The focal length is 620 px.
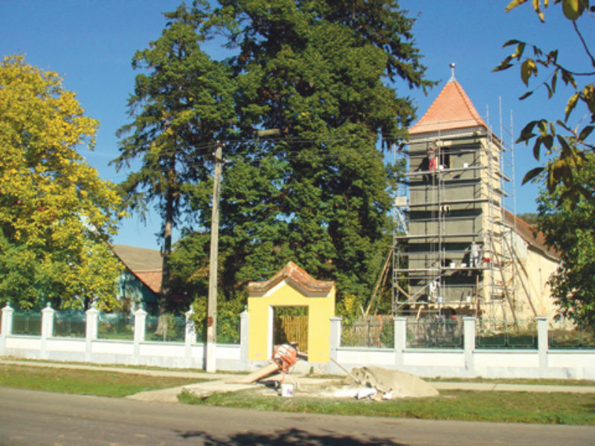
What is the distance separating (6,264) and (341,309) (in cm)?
1494

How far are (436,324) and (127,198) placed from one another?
795 inches

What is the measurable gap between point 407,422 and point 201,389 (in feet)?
20.5

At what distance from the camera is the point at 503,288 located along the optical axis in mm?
32094

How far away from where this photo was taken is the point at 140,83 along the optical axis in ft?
109

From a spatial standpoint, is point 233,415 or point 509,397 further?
point 509,397

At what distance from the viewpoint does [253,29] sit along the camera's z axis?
32.0 meters

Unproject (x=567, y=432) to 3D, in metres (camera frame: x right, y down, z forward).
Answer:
(4.68, 3.64, 10.76)

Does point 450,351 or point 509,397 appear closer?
point 509,397

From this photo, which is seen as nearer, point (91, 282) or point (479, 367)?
point (479, 367)

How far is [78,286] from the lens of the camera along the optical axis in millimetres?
28469

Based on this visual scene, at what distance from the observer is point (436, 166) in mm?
34125

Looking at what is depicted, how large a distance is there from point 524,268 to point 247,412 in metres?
25.4

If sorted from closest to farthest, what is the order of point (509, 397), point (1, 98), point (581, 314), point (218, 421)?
point (218, 421) < point (509, 397) < point (581, 314) < point (1, 98)

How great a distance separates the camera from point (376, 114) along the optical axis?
29172mm

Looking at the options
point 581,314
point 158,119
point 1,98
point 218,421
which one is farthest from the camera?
point 158,119

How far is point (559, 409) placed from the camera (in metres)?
13.2

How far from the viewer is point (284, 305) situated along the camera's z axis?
71.1ft

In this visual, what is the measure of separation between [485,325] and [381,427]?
10539 millimetres

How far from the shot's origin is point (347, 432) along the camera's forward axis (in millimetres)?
10383

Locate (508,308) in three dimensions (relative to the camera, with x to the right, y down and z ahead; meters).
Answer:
(11.46, 4.67, 33.66)

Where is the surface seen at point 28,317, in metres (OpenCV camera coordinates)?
(-11.92, 4.17, 27.45)

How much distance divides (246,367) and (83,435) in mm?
12320
